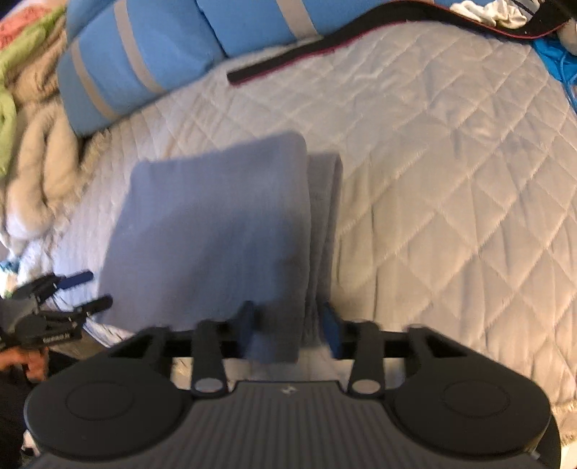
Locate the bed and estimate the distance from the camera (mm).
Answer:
(451, 180), 186 mm

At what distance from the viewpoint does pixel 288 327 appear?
0.505 ft

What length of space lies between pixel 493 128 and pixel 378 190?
0.143 m

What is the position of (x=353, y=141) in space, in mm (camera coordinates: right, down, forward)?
(67, -103, 251)

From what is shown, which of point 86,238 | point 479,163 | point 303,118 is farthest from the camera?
point 86,238

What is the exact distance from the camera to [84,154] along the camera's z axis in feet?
2.204

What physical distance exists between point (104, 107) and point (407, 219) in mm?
821

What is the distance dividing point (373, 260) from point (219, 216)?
12.1cm

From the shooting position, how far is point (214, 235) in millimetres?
202

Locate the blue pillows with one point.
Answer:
(144, 61)

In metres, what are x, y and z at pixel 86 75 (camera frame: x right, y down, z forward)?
(-0.564, -0.476, 0.480)

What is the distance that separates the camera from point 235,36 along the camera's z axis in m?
0.412

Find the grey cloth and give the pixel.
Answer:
[216,231]

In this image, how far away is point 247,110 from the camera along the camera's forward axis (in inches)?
14.57

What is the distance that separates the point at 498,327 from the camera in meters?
0.133

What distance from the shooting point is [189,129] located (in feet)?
1.334

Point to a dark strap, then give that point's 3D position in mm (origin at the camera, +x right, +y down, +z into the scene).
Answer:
[289,61], at (4, -302, 371)

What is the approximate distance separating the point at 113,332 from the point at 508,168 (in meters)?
0.497

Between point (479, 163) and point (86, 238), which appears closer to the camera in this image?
point (479, 163)

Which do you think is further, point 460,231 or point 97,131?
point 97,131

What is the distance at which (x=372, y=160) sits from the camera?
0.230 metres
